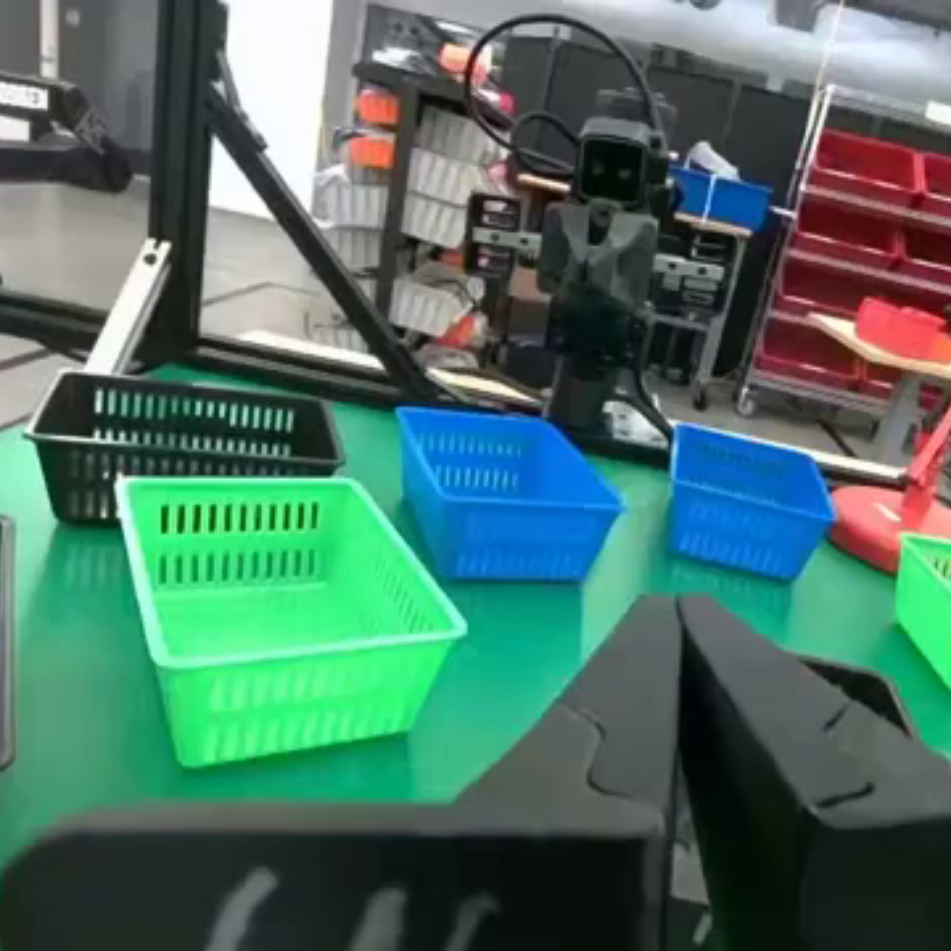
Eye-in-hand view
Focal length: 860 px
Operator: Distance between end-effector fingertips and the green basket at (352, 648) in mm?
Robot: 225
